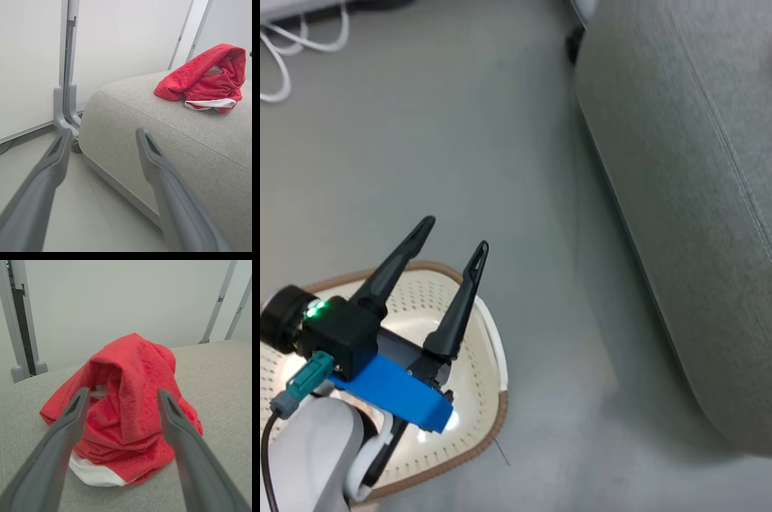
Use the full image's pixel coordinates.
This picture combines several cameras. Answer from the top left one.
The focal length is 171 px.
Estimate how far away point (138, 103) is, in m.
0.441
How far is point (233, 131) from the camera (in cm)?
35.6
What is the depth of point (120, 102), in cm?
46.0
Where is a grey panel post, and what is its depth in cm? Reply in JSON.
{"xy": [67, 70], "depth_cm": 71.8}
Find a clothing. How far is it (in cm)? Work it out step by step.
Position in the image: (207, 76)
Endpoints: (196, 110), (203, 52)
Size in the image = sqrt((203 - 196)**2 + (110 - 52)**2) = 58 px
True size ~ 13.8 cm
Depth = focal length * true size / size in the image = 171 * 13.8 / 58 = 40.7 cm
